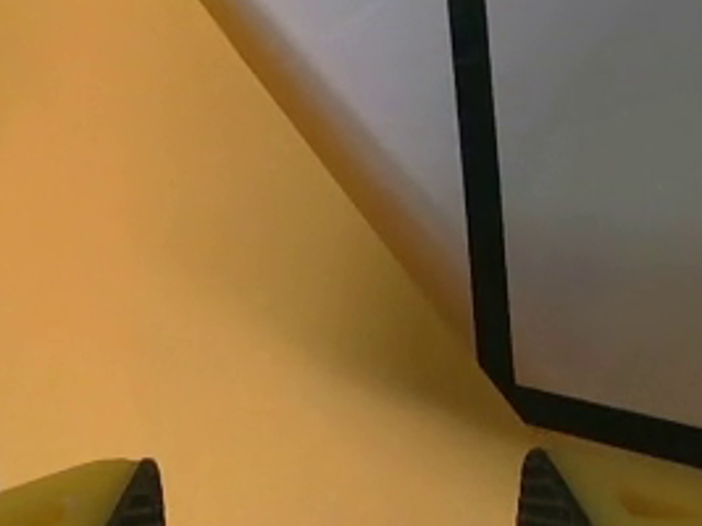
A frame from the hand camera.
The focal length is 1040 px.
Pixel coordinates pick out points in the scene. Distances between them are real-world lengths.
| point (282, 466) ↔ point (56, 11) distance | 6.2 cm |
| estimated depth of point (56, 11) | 12.6 cm |
| point (684, 261) observed depth | 8.8 cm |
| camera depth of point (35, 330) | 15.2 cm |
| farther one between point (661, 164) and point (282, 466) | point (282, 466) |
| point (258, 43) camera range | 10.8 cm |
